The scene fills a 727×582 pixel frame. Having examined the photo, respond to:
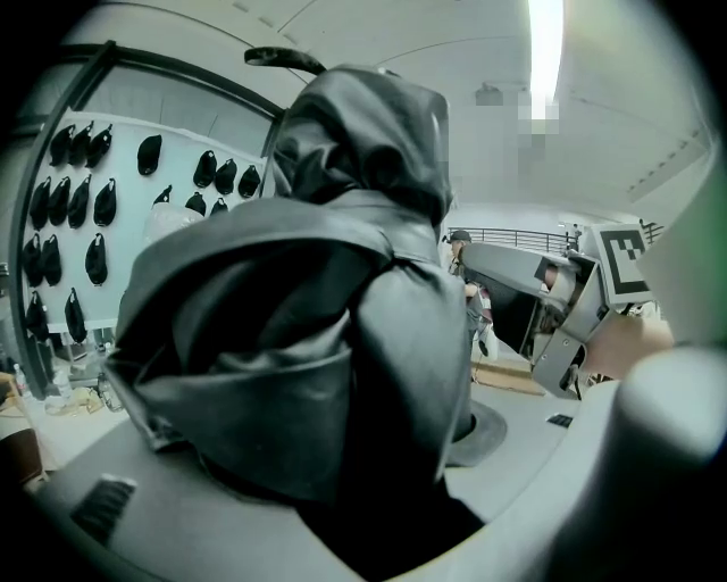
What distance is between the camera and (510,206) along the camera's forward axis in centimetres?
295.2

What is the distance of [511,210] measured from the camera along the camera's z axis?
296.2cm

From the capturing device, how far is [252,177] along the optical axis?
0.98 meters

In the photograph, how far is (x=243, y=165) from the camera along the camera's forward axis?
36.23 inches

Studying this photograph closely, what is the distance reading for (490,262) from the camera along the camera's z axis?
11.9 centimetres

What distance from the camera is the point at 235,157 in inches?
33.72

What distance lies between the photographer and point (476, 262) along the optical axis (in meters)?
0.13

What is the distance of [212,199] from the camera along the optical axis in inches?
32.60
